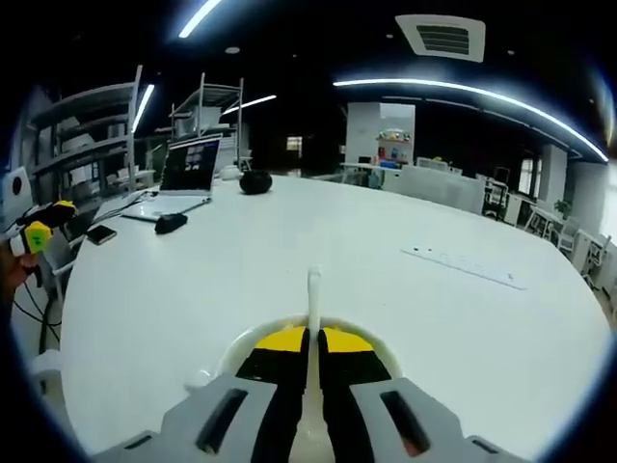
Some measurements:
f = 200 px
Query: In this image, which is closer: the point at (170, 269) or the point at (180, 212)?
Result: The nearer one is the point at (170, 269).
Query: Check whether the distance from the camera to the point at (421, 106) exceeds 700 cm.
Result: No.
Query: Who is nearer to the camera, the point at (206, 307) or the point at (348, 147)?
Result: The point at (206, 307) is nearer.
